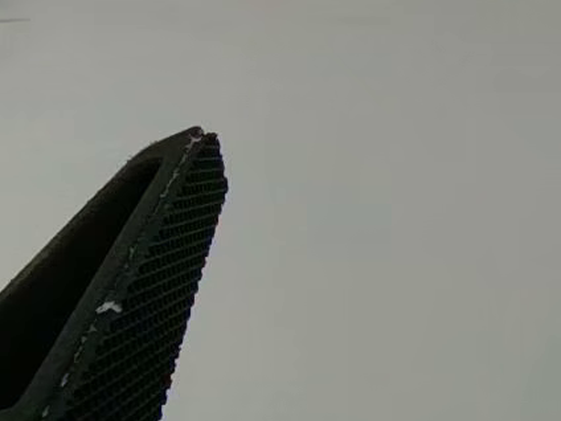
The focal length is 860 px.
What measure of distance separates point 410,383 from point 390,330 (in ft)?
0.08

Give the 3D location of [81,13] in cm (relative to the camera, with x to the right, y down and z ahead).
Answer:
(-10.6, -11.0, 51.3)

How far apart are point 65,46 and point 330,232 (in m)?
0.22

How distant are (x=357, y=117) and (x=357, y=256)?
0.09 metres

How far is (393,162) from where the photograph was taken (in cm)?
35.8

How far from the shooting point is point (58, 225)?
1.202 ft

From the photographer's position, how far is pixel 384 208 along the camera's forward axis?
336 millimetres

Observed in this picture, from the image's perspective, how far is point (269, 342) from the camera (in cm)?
29.7

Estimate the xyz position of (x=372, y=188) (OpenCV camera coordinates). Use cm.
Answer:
(3.8, -0.9, 34.8)

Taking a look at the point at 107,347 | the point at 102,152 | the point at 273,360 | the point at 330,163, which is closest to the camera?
the point at 107,347

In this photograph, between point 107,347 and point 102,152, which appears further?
point 102,152

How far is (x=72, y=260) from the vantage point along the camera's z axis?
0.10 m

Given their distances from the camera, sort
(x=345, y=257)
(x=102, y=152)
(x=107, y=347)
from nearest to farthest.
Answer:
(x=107, y=347) → (x=345, y=257) → (x=102, y=152)

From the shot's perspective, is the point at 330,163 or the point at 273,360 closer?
the point at 273,360

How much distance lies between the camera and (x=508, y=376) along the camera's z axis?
26.4 cm

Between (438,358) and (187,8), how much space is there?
29.2 cm

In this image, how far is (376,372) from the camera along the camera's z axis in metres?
0.28

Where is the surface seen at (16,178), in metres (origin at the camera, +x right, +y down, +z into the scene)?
(-0.107, -0.014, 0.397)

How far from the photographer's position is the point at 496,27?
1.405 feet

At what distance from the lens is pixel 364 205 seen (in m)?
0.34

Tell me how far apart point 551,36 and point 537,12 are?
1.05 inches

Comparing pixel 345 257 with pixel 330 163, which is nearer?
pixel 345 257

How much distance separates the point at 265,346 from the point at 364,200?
0.254 ft
